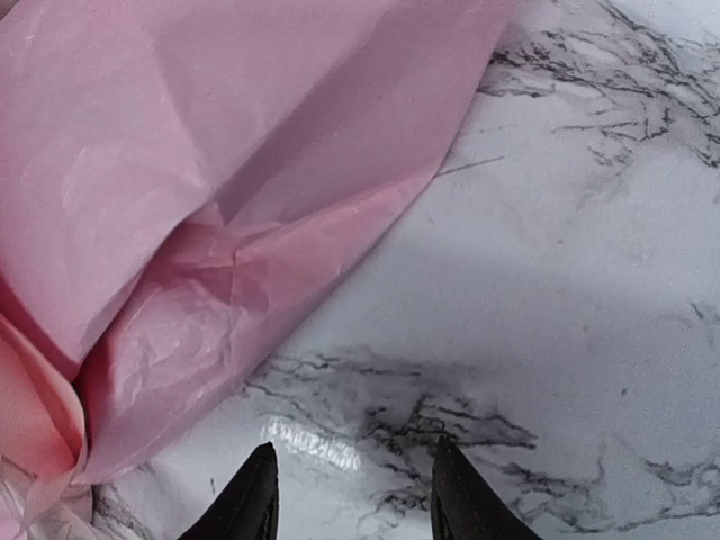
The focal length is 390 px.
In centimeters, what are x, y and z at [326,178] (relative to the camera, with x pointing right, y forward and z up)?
(-0.8, 12.3, 2.9)

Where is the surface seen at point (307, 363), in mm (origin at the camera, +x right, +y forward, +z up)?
(-14, 124, -32)

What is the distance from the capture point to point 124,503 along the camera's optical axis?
15.3 centimetres

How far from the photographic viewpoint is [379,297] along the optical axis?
0.12m

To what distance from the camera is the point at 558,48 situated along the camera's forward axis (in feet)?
0.34

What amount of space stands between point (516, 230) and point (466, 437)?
6.3cm

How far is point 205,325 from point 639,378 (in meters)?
0.14

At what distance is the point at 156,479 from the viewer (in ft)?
0.48

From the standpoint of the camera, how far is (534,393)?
0.10m

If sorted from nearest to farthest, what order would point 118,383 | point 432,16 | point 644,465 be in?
point 644,465 < point 432,16 < point 118,383

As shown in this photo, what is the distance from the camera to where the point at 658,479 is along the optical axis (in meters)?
0.08

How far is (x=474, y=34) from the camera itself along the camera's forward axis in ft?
0.37

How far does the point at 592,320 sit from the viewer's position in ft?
0.32

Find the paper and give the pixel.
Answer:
(226, 170)

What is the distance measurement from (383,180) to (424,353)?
0.06m

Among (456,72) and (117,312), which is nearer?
(456,72)

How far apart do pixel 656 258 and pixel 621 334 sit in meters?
0.03

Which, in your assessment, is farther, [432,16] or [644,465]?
[432,16]
